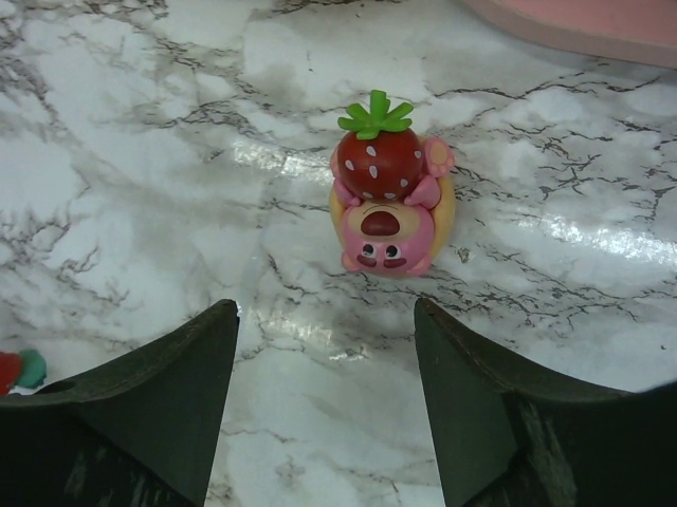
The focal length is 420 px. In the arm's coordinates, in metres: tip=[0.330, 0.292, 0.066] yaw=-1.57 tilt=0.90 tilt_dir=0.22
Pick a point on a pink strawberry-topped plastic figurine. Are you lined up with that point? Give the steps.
Pink strawberry-topped plastic figurine: at (391, 200)
Going straight down, the gripper lands at: (357, 296)
Gap right in the picture ≈ 0.023 m
Gap up in the picture ≈ 0.039 m
Picture right, in the arm's axes = (cos(yaw), sin(yaw)) = (cos(-1.57), sin(-1.57)) = (0.001, -1.000)
Picture up, in the arm's axes = (-sin(yaw), cos(yaw)) = (1.000, 0.001)
Move = gap right · picture right + gap up · picture up = 0.023 · (0.001, -1.000) + 0.039 · (1.000, 0.001) = (0.039, -0.023) m
Target = tip + move = (0.330, 0.292) + (0.039, -0.023) = (0.369, 0.269) m
Length of the move = √(0.039² + (-0.023)²) = 0.045 m
Lined up (within 0.02 m)? 0.045 ≥ 0.02, so no
